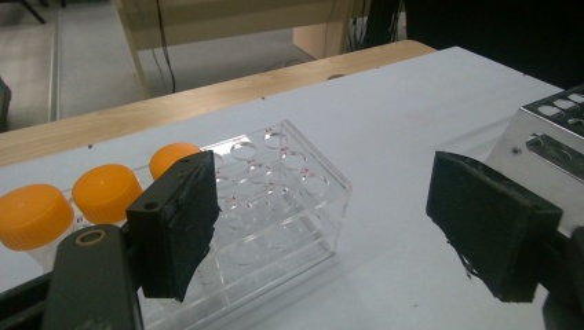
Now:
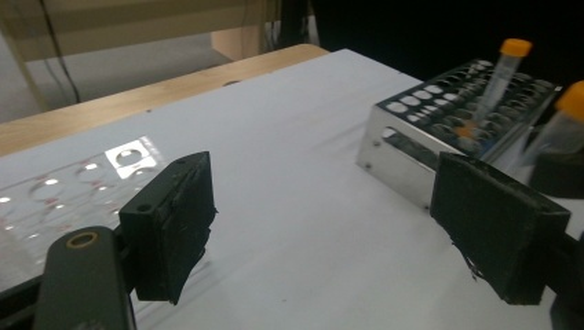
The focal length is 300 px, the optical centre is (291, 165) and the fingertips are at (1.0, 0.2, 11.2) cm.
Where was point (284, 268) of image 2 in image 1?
[413, 270]
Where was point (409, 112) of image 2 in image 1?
[567, 117]
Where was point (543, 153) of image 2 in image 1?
out of view
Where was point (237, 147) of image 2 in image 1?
[351, 141]
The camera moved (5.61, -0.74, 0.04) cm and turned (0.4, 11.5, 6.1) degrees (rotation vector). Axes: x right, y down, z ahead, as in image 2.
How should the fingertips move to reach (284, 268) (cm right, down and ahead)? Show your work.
Match in image 1: (413, 270)
Lens distortion: small
Without the rotation = (413, 270) rotated by (-0.4, -11.5, -6.1) degrees = (357, 256)
Disparity in x = 357 - 284 = 73 px
Pixels from centre = 357 - 291 = 66 px
Depth = (focal length * move right - pixels from centre * move ahead) / disparity = (300 * 5.61 - 66 * 0.04) / 73 = (1683 - 2.64) / 73 = 1680.36 / 73 = 23.0 cm
Right of the camera = (x - centre x) * depth / focal length = (284 - 291) * 23.0 / 300 = -0.5 cm
Down from the camera = (y - centre y) * depth / focal length = (268 - 165) * 23.0 / 300 = 7.9 cm
Offset = (right, down, depth) - fingertips = (-0.5, 7.9, 23.0) - (1.0, 0.2, 11.2) = (-1.5, 7.7, 11.8) cm
Between the fingers? no
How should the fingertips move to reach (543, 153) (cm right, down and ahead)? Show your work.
Match in image 1: out of view, so can't triangulate
Depth: about 14.0 cm
Right of the camera = (x - centre x) * depth / focal length = (543 - 291) * 14.0 / 300 = 11.8 cm
Down from the camera = (y - centre y) * depth / focal length = (153 - 165) * 14.0 / 300 = -0.6 cm
Offset = (right, down, depth) - fingertips = (11.8, -0.6, 14.0) - (1.0, 0.2, 11.2) = (10.8, -0.8, 2.8) cm
Between the fingers? no
